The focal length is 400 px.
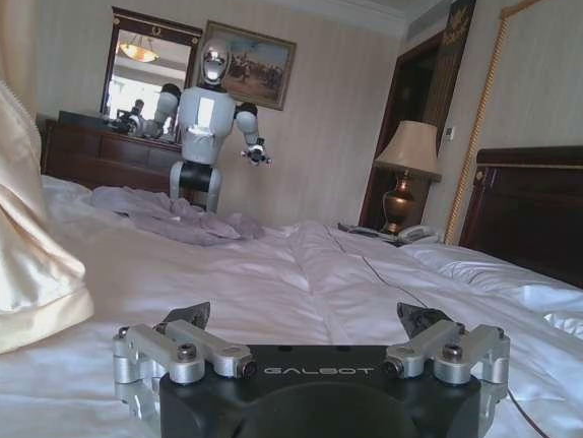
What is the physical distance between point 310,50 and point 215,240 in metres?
2.946

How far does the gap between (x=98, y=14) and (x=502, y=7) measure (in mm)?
3083

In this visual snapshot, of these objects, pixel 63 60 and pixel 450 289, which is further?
pixel 63 60

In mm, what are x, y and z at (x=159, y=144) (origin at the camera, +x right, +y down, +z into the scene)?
(-1041, -588, 3133)

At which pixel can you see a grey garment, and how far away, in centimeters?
(169, 216), 125.5 centimeters

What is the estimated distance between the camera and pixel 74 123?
2.985 metres

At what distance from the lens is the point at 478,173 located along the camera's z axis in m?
2.089

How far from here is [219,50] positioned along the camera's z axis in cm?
195.5

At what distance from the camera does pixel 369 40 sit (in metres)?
3.695

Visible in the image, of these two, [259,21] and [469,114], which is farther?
[259,21]

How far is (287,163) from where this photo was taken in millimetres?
3763

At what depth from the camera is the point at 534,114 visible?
187.2 centimetres

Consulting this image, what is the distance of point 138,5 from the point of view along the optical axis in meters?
3.367

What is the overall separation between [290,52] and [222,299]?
10.864ft

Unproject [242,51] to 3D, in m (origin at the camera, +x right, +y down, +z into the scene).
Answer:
(-0.439, -1.496, 3.533)

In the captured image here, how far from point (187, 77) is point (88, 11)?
96.5 centimetres

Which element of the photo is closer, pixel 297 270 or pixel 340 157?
pixel 297 270

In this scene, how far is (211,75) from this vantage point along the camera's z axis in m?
1.969
